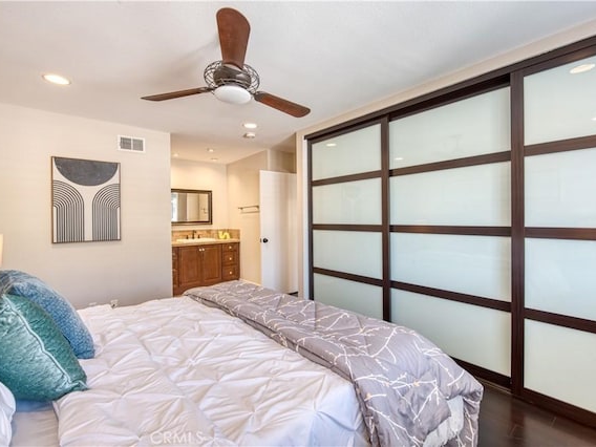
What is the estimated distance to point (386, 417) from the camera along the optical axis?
3.75ft

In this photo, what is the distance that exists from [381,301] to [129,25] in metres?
2.97

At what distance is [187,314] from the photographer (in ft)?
6.67

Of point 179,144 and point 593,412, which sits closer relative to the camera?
point 593,412

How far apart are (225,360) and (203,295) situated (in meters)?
1.12

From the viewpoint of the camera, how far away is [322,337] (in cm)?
150

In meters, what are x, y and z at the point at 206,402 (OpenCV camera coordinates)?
(-0.33, 0.64, 1.08)

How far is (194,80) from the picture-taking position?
8.01 ft

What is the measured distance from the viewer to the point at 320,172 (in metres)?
3.75

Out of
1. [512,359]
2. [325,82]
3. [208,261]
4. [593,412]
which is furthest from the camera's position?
[208,261]

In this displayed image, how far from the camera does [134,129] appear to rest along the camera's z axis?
3.62 m

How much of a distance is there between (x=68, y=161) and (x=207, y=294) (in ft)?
7.37

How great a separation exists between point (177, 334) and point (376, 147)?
2.48 meters

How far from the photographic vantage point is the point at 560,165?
6.18 ft

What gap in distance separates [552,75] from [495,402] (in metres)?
2.24

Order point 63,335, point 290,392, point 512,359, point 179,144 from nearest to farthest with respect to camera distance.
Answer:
point 290,392 → point 63,335 → point 512,359 → point 179,144

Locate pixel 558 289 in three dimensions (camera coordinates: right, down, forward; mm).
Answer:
(1700, 427, 1895)

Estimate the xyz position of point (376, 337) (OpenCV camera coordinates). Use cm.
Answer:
(39, 57, 148)

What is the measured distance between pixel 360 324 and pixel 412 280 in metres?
1.33

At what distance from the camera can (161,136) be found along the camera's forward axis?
3.83 m

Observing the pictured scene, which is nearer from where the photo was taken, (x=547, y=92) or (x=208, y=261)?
(x=547, y=92)

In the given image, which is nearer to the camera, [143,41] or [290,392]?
[290,392]

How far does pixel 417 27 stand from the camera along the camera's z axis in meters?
1.81
